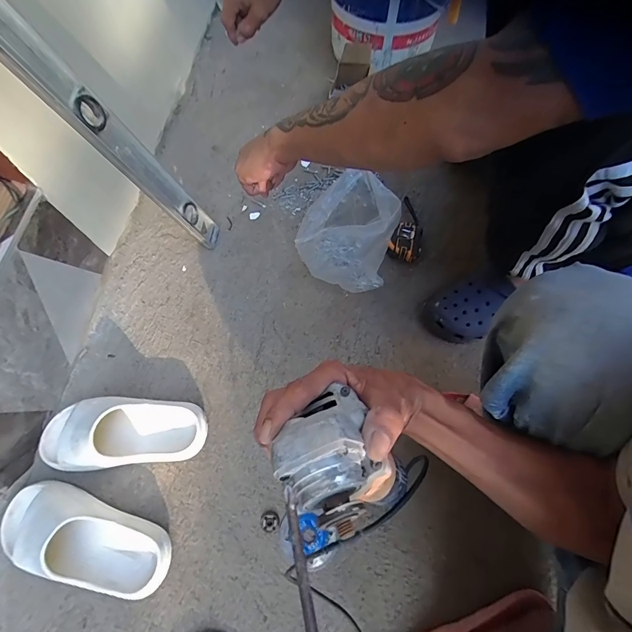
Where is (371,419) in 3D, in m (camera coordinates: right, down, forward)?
(0.035, 0.066, 0.225)

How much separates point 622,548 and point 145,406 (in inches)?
23.29

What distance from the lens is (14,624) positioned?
502 mm

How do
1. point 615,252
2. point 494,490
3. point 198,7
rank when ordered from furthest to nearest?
point 198,7, point 615,252, point 494,490

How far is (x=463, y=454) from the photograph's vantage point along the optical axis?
308mm

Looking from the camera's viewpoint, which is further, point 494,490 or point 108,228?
point 108,228

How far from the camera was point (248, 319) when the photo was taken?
0.675m

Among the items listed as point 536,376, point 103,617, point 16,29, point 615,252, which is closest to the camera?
point 536,376

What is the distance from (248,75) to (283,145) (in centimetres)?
64.1

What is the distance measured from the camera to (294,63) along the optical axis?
903 mm

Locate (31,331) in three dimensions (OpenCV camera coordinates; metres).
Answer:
(-0.441, 0.023, 0.545)

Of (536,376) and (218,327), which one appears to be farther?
(218,327)

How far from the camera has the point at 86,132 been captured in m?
0.470

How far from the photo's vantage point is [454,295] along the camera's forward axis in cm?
63.9

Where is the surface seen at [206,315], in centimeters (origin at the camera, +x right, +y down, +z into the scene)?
(-21.2, -0.1, 67.8)

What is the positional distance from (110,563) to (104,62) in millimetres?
821

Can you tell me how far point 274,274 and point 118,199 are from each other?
352 mm

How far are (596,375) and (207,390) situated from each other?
1.819ft

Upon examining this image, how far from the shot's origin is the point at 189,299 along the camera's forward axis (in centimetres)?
69.4

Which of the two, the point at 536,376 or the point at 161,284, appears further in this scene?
the point at 161,284

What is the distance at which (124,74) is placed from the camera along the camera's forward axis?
685 millimetres

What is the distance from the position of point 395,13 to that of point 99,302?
873 mm

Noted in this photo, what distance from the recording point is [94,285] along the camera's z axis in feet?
2.220
